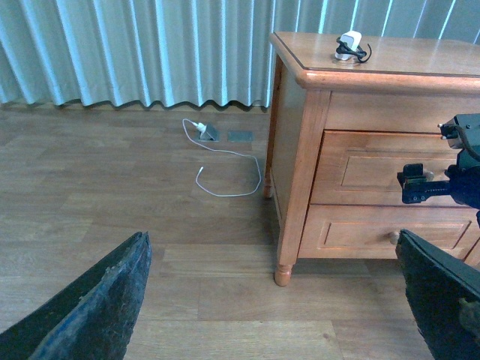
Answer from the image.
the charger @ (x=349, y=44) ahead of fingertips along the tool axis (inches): 16.5
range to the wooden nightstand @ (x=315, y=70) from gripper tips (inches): 14.7
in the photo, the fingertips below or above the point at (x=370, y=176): below
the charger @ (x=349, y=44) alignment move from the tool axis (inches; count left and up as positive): (-6.3, +1.1)
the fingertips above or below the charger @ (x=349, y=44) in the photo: below
